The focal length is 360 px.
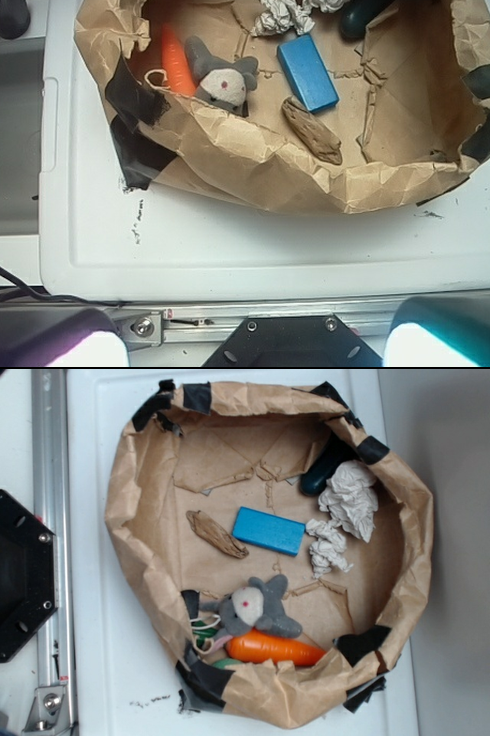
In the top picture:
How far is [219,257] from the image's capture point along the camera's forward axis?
0.940 ft

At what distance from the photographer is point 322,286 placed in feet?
0.92

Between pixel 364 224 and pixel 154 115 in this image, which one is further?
pixel 364 224

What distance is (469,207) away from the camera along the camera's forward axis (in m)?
0.29

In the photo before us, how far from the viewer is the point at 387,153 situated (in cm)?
29.0

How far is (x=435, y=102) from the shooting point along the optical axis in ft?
0.95

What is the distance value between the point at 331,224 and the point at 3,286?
11.82 inches

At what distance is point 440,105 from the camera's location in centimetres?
28.7

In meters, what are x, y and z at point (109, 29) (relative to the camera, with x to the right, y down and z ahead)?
(-0.078, -0.089, 0.204)

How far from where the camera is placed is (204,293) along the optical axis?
0.928 feet

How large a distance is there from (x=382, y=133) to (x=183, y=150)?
176 mm

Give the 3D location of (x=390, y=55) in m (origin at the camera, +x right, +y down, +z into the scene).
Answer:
(0.123, -0.109, 0.300)

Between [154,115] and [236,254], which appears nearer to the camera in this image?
[154,115]

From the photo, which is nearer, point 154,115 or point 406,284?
point 154,115

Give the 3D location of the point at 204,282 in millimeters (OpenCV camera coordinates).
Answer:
(-32, 80, 284)

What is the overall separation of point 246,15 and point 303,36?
0.05 meters

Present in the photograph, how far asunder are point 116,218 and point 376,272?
0.22 m

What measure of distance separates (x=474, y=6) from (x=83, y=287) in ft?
1.11

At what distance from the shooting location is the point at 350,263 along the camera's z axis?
0.930 ft

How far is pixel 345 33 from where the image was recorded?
29.8 centimetres

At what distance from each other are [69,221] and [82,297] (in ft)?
0.21
